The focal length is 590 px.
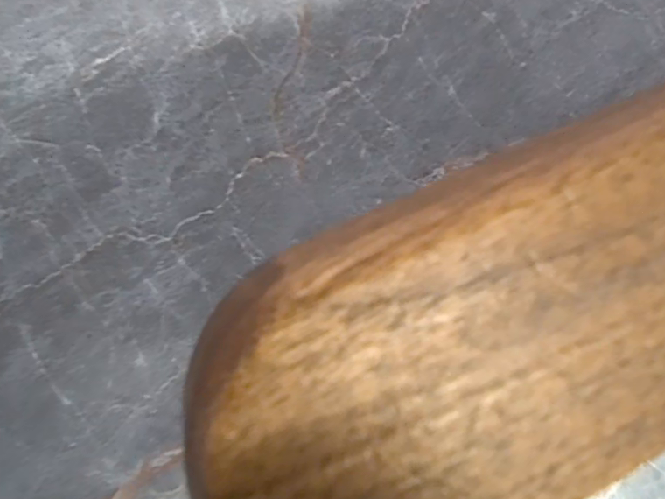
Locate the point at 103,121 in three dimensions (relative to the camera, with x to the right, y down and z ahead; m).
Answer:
(-0.059, -0.031, 0.155)

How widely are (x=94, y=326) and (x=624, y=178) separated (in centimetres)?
12.6

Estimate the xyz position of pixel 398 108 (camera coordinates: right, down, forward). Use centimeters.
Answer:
(1.9, -3.7, 16.8)

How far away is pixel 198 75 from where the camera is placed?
0.160 meters

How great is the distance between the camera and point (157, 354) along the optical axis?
0.153 m

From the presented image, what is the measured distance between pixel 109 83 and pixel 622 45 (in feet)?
0.496

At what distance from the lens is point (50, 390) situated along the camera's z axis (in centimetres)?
14.8

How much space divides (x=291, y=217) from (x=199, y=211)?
0.080ft

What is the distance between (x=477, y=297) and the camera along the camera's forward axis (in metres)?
0.079

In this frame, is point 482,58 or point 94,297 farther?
point 482,58

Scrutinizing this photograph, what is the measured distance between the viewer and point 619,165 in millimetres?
83

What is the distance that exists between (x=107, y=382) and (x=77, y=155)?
0.179ft

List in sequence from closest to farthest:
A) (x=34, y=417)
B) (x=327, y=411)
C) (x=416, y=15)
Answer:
(x=327, y=411) < (x=34, y=417) < (x=416, y=15)

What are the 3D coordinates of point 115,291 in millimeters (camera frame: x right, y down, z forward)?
(-55, 10, 152)

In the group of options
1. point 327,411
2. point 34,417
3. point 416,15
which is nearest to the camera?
point 327,411

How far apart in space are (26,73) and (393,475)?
13.4 cm

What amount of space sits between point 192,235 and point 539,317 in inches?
3.96

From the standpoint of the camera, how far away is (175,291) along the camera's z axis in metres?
0.155

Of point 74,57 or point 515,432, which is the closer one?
point 515,432

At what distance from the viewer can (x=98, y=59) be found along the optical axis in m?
0.156

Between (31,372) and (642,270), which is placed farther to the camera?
(31,372)

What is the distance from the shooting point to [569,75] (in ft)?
0.582

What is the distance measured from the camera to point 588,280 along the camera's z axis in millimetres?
82
